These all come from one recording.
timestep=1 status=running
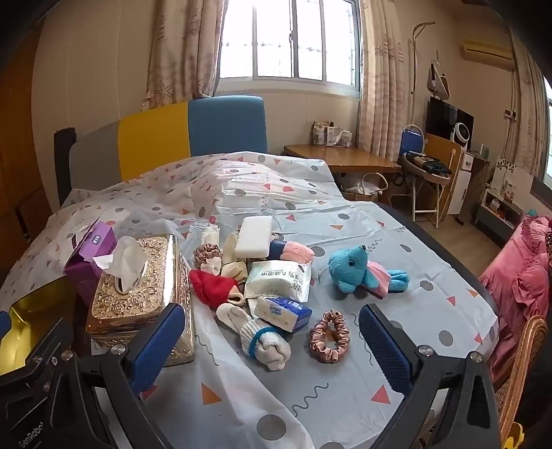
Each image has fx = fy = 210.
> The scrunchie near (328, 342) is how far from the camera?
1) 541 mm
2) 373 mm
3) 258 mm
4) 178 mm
3
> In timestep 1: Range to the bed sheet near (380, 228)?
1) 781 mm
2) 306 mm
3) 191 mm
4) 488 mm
4
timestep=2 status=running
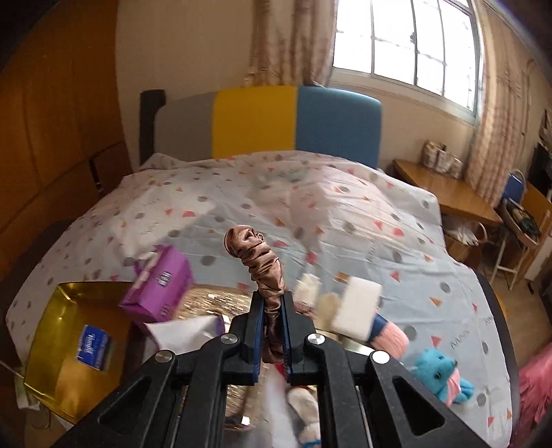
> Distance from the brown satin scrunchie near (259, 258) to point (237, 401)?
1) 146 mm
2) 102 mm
1
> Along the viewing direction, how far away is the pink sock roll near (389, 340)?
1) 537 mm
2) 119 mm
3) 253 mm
3
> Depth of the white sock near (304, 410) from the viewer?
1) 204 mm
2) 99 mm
1
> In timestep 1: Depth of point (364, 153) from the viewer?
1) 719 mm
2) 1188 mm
2
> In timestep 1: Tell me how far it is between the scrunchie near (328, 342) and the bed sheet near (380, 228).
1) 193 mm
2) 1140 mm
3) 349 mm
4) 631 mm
3
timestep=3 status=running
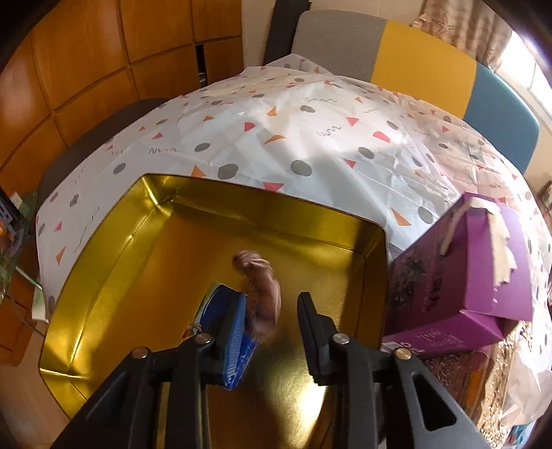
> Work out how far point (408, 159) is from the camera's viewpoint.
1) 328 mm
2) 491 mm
1
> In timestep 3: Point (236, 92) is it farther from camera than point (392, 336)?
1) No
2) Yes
2
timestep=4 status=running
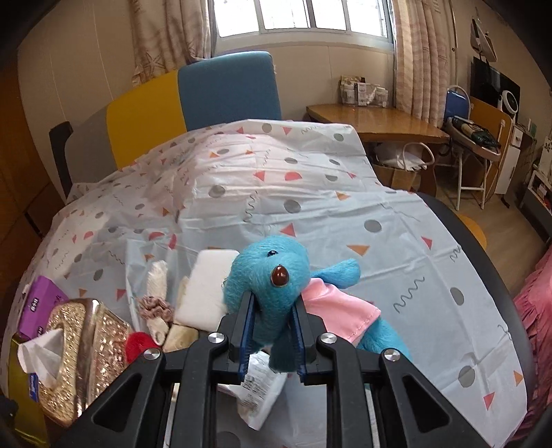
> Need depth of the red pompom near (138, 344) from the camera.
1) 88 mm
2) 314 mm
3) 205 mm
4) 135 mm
3
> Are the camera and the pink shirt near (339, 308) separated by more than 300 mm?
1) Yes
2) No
2
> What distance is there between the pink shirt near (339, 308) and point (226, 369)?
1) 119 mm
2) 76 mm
2
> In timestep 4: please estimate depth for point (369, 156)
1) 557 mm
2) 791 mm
2
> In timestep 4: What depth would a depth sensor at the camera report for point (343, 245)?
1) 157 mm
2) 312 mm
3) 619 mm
2
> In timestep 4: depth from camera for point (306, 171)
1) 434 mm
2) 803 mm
1
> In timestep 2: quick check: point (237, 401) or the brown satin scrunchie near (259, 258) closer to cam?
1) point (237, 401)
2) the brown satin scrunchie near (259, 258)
2
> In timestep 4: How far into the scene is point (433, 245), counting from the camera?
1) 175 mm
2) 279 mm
2
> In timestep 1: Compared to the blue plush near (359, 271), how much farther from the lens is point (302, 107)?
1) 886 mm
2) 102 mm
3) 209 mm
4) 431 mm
1
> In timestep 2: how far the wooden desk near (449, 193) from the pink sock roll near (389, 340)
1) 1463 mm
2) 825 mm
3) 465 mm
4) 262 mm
2
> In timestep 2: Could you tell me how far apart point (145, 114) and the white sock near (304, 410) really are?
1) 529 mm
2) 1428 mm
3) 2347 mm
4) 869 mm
2
